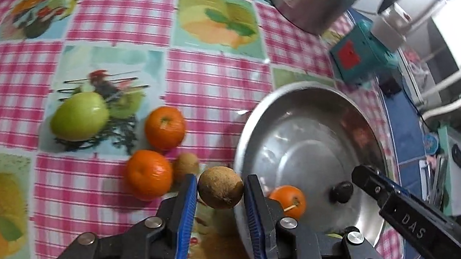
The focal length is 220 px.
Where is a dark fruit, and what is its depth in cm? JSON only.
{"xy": [341, 190], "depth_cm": 22.4}
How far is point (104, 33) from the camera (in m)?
0.216
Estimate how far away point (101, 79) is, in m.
0.201
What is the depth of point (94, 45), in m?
0.209
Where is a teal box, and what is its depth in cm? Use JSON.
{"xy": [360, 57], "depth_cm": 27.6}
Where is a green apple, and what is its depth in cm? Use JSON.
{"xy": [80, 117], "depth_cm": 15.3}
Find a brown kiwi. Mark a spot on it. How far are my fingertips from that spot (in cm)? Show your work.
Where the fingertips would meet: at (217, 179), depth ≈ 13.1 cm
Brown kiwi: at (221, 187), depth ≈ 11.5 cm
Forward = object depth − fingertip depth = 11.5 − 13.1 = -1.6 cm
Right of the fingertips ≈ 0.2 cm
Down from the fingertips ≈ 0.0 cm
Distance = √(forward² + right² + down²) = √((-1.6)² + 0.2² + 0.0²) = 1.6 cm
